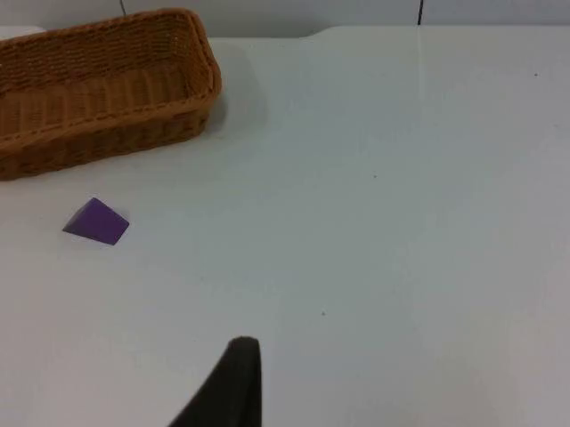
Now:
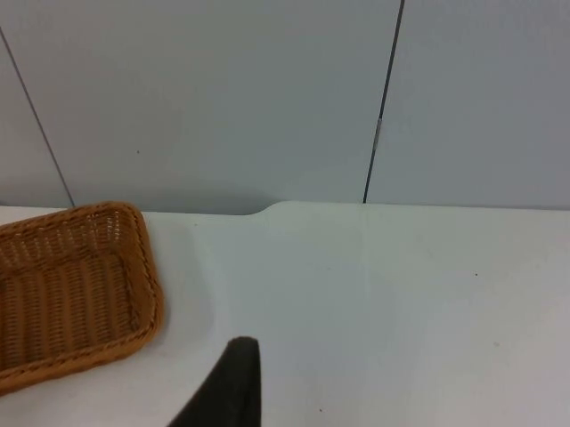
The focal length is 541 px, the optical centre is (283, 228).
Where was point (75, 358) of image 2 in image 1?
[139, 113]
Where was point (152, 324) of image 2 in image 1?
[211, 90]
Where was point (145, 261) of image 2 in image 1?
[203, 51]
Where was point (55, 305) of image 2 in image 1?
[119, 100]
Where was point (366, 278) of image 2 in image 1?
[422, 81]
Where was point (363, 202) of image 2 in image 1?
[418, 24]
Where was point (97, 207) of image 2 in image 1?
[156, 14]
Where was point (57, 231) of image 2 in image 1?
[119, 36]
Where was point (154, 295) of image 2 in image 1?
[212, 73]
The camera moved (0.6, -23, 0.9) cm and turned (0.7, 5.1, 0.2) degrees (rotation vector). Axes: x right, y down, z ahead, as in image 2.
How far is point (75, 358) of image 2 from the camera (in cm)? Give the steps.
Same point in image 1: (139, 113)
Lens distortion: small
Corrected for the turn = (139, 113) rotated by (-0.7, -5.1, -0.2) degrees = (86, 117)
Parallax in y = 117 - 358 = -241 px
Pixels from centre = 117 - 228 = -111 px
Depth = (focal length * move down - pixels from centre * move ahead) / parallax = (541 * (-23) - (-111) * 0.9) / (-241) = (-12443 - (-99.9)) / (-241) = -12343.1 / (-241) = 51.2 cm
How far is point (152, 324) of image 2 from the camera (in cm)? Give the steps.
Same point in image 1: (211, 90)
Lens distortion: small
Corrected for the turn = (211, 90) rotated by (-0.7, -5.1, -0.2) degrees = (161, 95)
Parallax in y = 95 - 324 = -229 px
Pixels from centre = 95 - 228 = -133 px
Depth = (focal length * move down - pixels from centre * move ahead) / parallax = (541 * (-23) - (-133) * 0.9) / (-229) = (-12443 - (-119.7)) / (-229) = -12323.3 / (-229) = 53.8 cm
